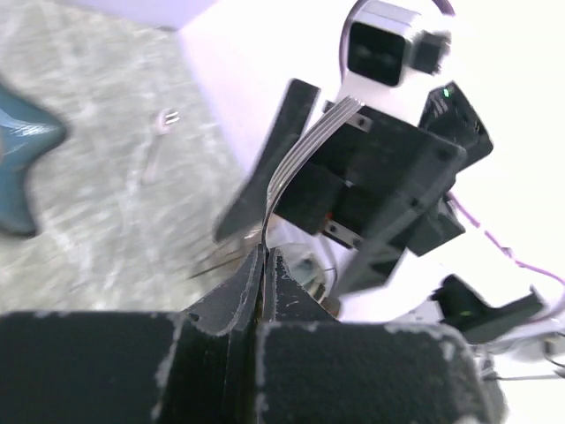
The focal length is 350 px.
Verify: the spot at pixel (131, 22) has smaller depth from the camera than the spot at pixel (195, 70).
Yes
Which is the closer of the two, the spot at pixel (95, 66) or the spot at pixel (293, 139)?
The spot at pixel (293, 139)
What's the as-the-crow-flies distance from the spot at pixel (365, 78) to the spot at pixel (95, 66)? No need to be exact.
17 inches
I want to know how far the spot at pixel (377, 58) is from the camera. No need to be exact.
9 inches
How far is the spot at pixel (131, 22) from the spot at pixel (293, 139)? No need to be exact.
22 inches
Camera distance of the spot at pixel (365, 78)? No need to be exact.
9 inches
Camera distance of the spot at pixel (181, 226)? No need to be exact.
22 inches
How far is the spot at pixel (195, 70) to the spot at pixel (181, 226)? No need to be exact.
18 inches
